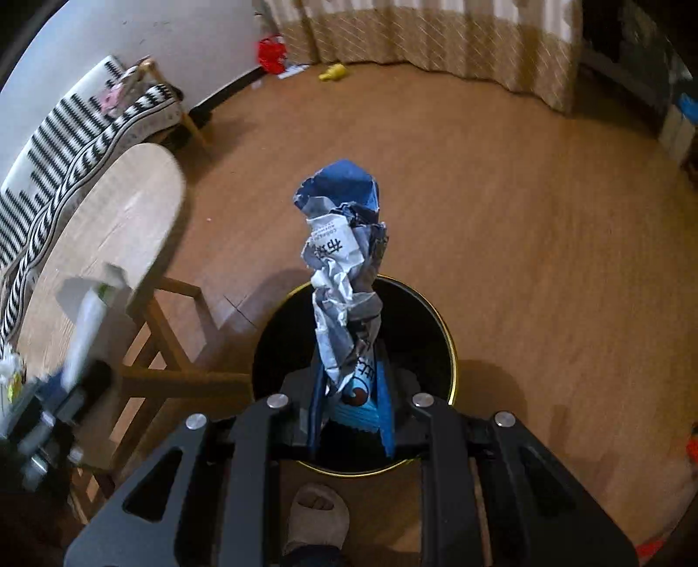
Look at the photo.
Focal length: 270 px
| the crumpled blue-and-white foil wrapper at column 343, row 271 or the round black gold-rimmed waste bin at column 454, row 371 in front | The crumpled blue-and-white foil wrapper |
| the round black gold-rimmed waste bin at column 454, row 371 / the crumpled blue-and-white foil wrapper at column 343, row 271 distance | 20.3 cm |
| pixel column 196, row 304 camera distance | 69.8 cm |
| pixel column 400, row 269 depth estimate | 60.5 cm |
